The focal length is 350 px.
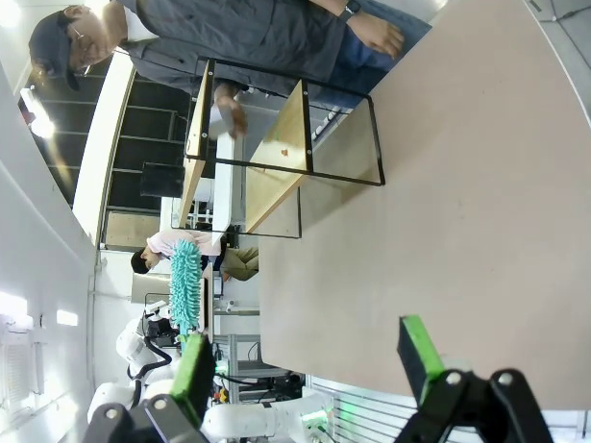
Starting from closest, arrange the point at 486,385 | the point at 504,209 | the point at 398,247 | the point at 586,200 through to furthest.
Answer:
the point at 486,385
the point at 586,200
the point at 504,209
the point at 398,247

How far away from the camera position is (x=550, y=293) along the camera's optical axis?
297 millimetres

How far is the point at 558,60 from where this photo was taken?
275mm

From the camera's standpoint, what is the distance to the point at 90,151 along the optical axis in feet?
13.63

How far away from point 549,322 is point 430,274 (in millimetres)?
222

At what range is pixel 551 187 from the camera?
12.02 inches

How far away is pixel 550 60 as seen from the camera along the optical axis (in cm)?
28.9

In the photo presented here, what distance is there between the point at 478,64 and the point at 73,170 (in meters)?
4.89

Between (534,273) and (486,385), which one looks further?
(534,273)

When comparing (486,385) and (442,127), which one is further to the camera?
(442,127)

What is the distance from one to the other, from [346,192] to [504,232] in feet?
1.36

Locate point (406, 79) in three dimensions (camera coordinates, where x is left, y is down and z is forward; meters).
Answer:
(-0.193, -0.246, 0.551)

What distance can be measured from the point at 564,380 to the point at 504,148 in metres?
0.28

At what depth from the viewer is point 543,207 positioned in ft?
1.04

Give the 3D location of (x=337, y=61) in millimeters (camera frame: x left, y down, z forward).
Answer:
(-100, -374, 761)

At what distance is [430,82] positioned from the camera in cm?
49.9

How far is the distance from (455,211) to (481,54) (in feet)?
0.74

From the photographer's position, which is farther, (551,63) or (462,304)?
(462,304)

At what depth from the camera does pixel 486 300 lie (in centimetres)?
39.5

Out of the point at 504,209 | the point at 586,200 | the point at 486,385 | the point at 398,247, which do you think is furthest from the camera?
the point at 398,247

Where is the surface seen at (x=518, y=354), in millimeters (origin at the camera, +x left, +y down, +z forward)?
(-258, 151, 327)

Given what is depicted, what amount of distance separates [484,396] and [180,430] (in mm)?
91

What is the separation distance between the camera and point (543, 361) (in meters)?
0.29
